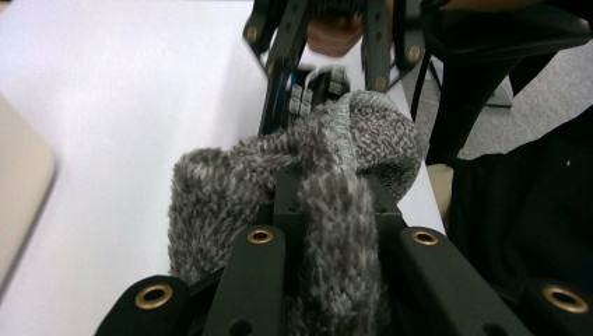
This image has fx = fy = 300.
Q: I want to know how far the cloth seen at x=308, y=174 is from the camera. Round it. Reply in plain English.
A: That's 9 cm.
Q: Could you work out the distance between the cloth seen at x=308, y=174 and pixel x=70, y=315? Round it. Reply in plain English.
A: Approximately 21 cm.
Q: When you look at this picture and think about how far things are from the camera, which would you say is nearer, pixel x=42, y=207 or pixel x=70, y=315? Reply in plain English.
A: Pixel x=70, y=315 is nearer.
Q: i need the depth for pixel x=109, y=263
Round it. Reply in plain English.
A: I'd estimate 22 cm.
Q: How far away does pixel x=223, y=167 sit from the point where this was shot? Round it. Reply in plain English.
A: Its depth is about 11 cm.
